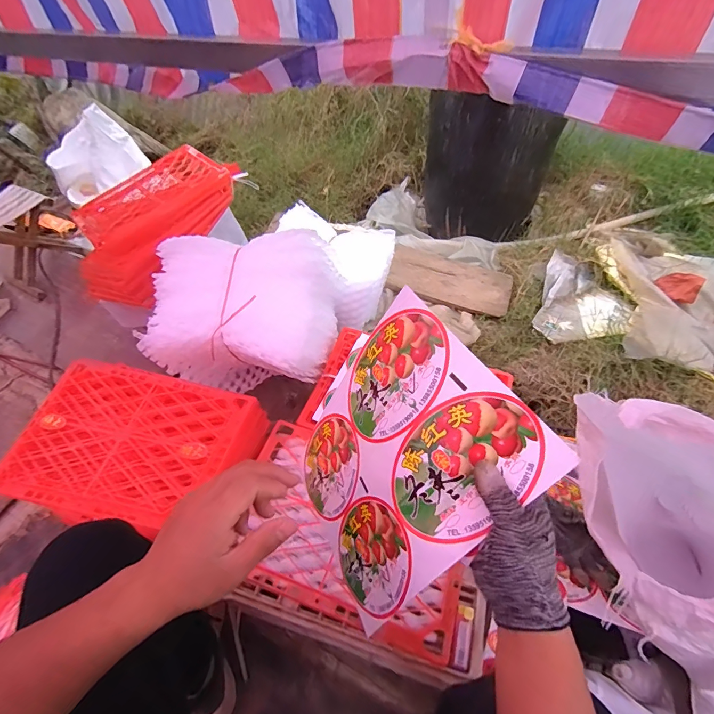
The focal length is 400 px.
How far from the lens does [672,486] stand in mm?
702

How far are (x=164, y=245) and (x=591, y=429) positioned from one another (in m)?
0.930

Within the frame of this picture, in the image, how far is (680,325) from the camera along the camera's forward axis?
1.218 m

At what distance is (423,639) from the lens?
59.6cm

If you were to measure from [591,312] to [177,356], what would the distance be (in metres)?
1.204

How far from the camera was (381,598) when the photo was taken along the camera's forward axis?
441 mm

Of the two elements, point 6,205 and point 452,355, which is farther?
point 6,205

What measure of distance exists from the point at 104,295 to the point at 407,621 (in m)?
1.062

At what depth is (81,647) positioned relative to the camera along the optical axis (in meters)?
0.296

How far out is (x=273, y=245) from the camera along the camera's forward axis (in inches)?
33.80

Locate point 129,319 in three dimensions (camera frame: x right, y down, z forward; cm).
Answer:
(-64.1, -10.5, 112.8)

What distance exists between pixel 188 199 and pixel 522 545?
109.6cm

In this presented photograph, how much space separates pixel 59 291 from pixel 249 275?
46.85 inches

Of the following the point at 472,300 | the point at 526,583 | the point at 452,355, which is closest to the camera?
the point at 526,583

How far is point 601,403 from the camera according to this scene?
623 millimetres

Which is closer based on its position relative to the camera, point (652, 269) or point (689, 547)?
point (689, 547)

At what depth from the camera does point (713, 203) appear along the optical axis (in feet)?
4.983

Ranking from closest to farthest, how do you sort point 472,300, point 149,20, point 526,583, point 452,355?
point 526,583 → point 452,355 → point 149,20 → point 472,300

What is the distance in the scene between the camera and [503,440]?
369mm

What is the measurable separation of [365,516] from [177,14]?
1.066 metres

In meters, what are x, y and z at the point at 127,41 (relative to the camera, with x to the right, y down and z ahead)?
(-0.550, -0.758, 0.959)

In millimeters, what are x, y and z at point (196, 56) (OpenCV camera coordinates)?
(-376, -702, 934)
